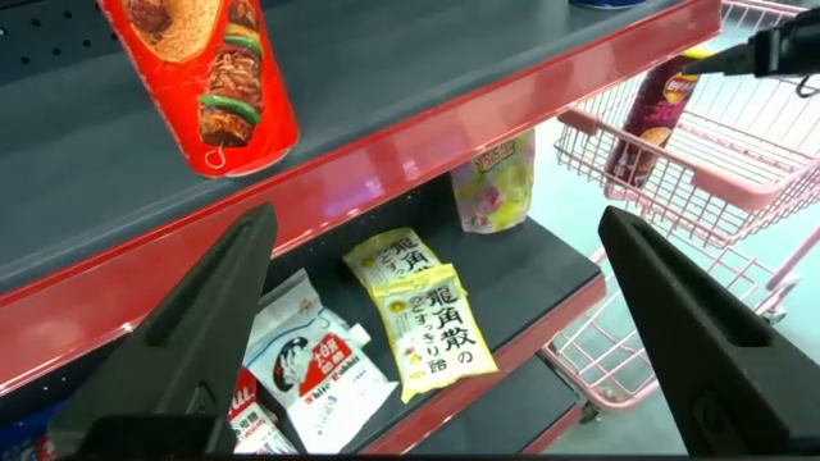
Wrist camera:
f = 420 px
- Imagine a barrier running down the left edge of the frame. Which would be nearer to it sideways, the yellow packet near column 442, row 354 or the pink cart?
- the yellow packet
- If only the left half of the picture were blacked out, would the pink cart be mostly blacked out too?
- no
